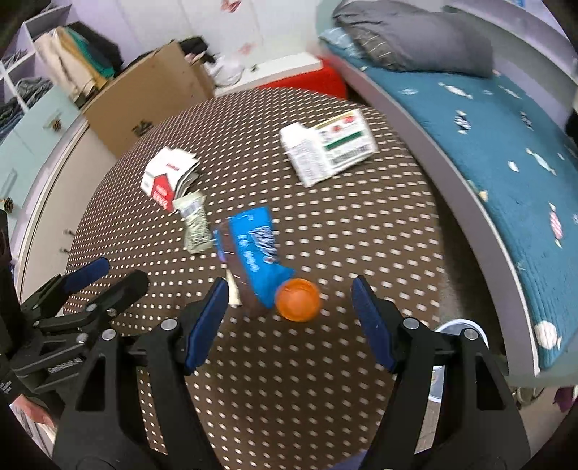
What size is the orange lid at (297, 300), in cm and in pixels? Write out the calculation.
True size ~ 3.1 cm
Opposite edges: (275, 300), (320, 300)
Size in pixels = 320 - 275 = 45 px
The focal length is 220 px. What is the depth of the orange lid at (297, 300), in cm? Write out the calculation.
Distance from the camera = focal length * true size / size in pixels = 220 * 3.1 / 45 = 15.2 cm
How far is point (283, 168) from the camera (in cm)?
22.6
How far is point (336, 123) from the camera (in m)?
0.183
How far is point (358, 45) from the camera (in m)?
0.845
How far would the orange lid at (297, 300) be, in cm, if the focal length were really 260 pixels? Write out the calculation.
Distance from the camera = focal length * true size / size in pixels = 260 * 3.1 / 45 = 17.9 cm
